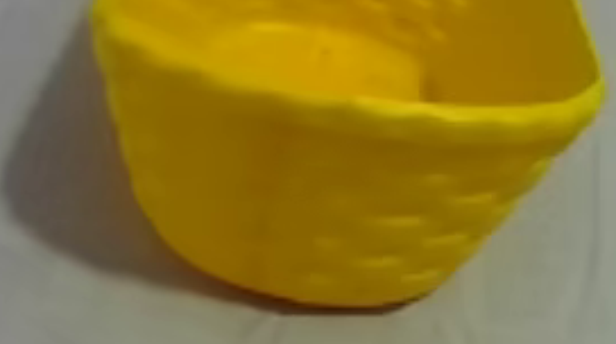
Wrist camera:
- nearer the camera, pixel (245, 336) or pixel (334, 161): Pixel (334, 161)
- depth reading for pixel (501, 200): 324 mm
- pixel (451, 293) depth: 383 mm
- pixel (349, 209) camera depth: 306 mm
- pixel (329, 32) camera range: 495 mm
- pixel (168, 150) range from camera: 307 mm
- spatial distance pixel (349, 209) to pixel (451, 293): 99 mm
